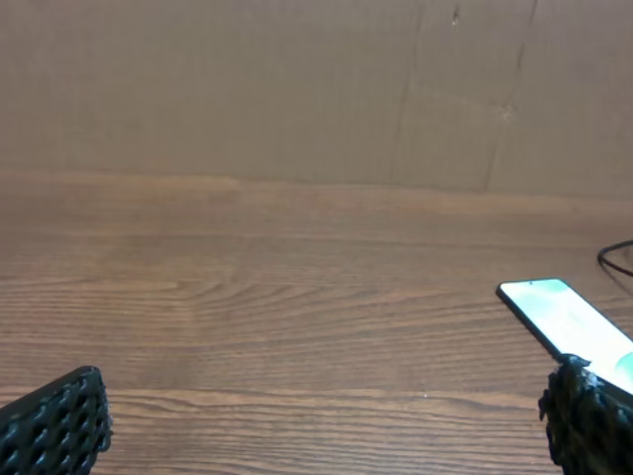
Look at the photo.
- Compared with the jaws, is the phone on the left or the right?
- Right
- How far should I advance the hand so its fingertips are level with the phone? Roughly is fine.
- 22 cm
